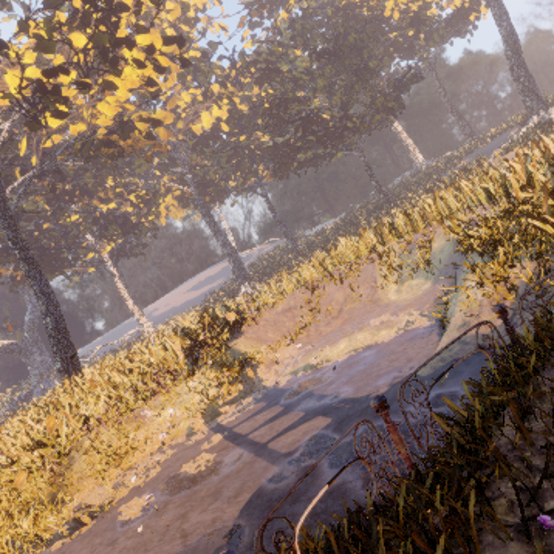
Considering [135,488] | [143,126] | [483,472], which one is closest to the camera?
[483,472]

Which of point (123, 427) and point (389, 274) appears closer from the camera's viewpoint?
point (123, 427)

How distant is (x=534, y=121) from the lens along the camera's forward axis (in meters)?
38.0

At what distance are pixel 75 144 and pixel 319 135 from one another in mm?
18898

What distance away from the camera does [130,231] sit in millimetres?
49989

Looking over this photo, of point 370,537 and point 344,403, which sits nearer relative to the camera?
point 370,537

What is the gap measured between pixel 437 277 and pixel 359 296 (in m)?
3.43

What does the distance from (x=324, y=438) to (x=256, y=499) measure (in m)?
1.57

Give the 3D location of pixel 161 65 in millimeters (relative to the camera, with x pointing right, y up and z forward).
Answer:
(-5668, 10477, 24344)

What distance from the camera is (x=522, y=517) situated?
2930mm

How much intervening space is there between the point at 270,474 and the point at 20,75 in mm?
22710

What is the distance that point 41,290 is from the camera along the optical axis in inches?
1027

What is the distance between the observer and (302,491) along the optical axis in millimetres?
6955

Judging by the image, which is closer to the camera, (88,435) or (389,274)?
(88,435)

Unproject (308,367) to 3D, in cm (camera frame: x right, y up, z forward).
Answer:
(90, -250, 1386)

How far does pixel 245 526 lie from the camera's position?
6794 mm

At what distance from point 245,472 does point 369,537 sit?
5.82m

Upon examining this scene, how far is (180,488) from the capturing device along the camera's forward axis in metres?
9.64

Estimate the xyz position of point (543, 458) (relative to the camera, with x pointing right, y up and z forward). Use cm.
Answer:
(188, -127, 347)

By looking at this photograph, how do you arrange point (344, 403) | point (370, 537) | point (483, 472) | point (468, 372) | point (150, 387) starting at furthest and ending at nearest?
point (150, 387) > point (344, 403) > point (468, 372) > point (483, 472) > point (370, 537)

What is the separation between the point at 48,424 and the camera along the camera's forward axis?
11.2 meters

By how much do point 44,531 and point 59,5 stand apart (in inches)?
839

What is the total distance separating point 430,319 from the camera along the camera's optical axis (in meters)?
12.5
